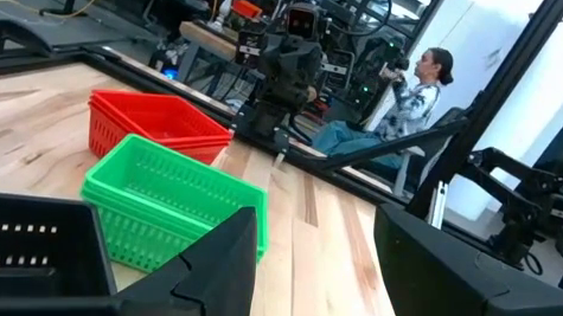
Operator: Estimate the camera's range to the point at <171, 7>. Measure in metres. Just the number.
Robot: 4.598
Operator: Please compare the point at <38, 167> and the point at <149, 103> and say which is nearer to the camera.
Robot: point at <38, 167>
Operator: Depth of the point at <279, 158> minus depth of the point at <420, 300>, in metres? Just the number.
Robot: 0.666
